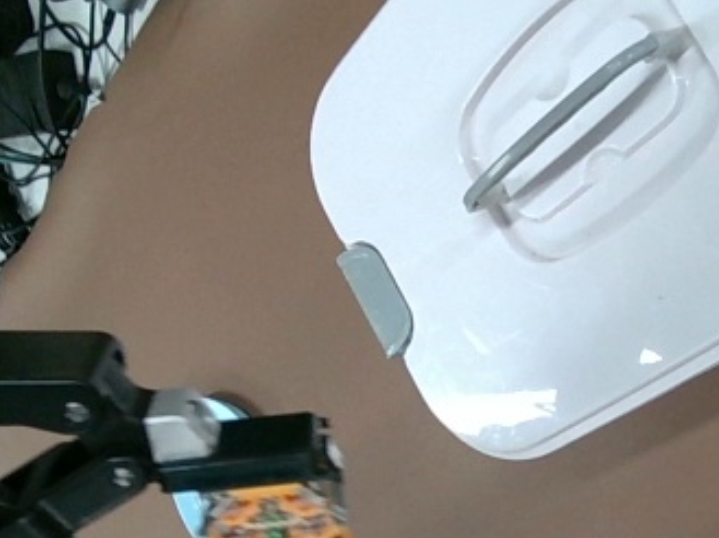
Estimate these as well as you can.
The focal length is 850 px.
How far back from the lens is the tiny orange-middled switch seen at 276,523 (mm)? Roughly is fine. Reply in plain English. 268 millimetres.
Camera-to-pixel 457,482 range (mm)? Roughly is fine. Reply in plain English. I'd say 656 millimetres.
Is pixel 713,95 nearer to the point the photo was taken from than pixel 9,414? no
I'd like to know the distance between the tiny orange-middled switch seen at 276,523 and pixel 9,99. [mm] Roughly is fine. Reply in plain English. Roughly 916 millimetres in a straight line.
Estimate the camera's range to pixel 46,394. [mm] Roughly is fine. Reply in plain English. The camera is 264 millimetres from pixel 46,394.
For pixel 103,405 and pixel 171,372, whose distance to the camera is larger? Reply in plain English. The farther one is pixel 171,372.
